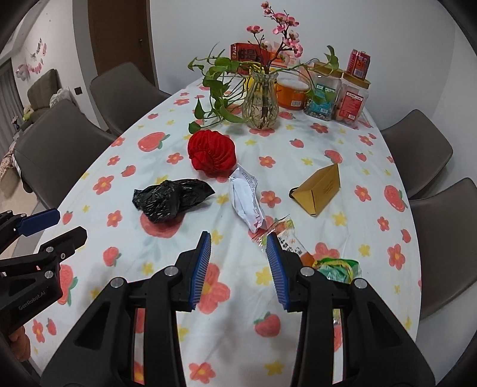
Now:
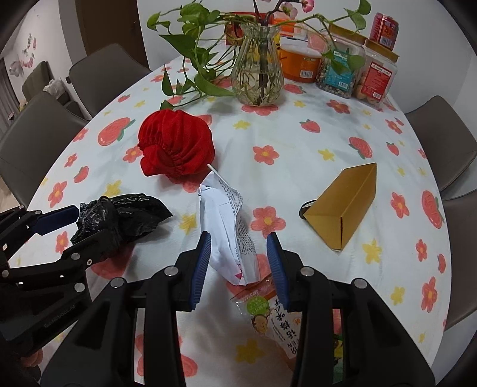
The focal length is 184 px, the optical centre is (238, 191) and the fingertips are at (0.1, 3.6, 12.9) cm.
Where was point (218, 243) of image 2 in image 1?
[243, 208]
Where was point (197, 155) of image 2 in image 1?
[228, 159]
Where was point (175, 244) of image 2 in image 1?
[214, 212]
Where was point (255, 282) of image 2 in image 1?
[265, 229]
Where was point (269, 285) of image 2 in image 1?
[273, 229]
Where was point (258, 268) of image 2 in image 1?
[266, 222]
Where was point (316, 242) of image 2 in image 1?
[300, 210]
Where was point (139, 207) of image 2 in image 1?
[195, 185]
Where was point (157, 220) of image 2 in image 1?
[206, 194]
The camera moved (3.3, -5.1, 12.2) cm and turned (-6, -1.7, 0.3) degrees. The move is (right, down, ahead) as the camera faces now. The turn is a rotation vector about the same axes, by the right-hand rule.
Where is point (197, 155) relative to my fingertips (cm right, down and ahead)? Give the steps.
In image 1: (228, 159)
Lens distortion: small
With the camera's turn undone = (228, 159) rotated by (6, 1.7, -0.3) degrees = (233, 139)
Disparity in x = 233 − 197 = 36 px
Pixels from centre = 233 − 238 = -5 px
Depth = (focal length × move right − pixels from centre × move ahead) / disparity = (184 × 3.3 − (-5) × 12.2) / 36 = (607.2 − (-61)) / 36 = 668.2 / 36 = 18.6 cm
Right of the camera ≈ -4.3 cm
Down from the camera ≈ -3.8 cm
From the fingertips = (right, down, depth) − fingertips = (-4.3, -3.8, 18.6) − (0.1, 3.6, 12.9) = (-4.4, -7.4, 5.7) cm
Would closing now pinch that exact spot? no
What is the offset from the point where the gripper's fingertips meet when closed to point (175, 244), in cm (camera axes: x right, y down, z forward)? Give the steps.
In image 1: (214, 212)
Lens distortion: too large to triangulate
Depth by eye ≈ 16.8 cm
Right of the camera ≈ -6.2 cm
Down from the camera ≈ 5.2 cm
From the fingertips = (right, down, depth) − fingertips = (-6.2, 5.2, 16.8) − (0.1, 3.6, 12.9) = (-6.3, 1.6, 3.9) cm
Would closing now pinch that exact spot? no
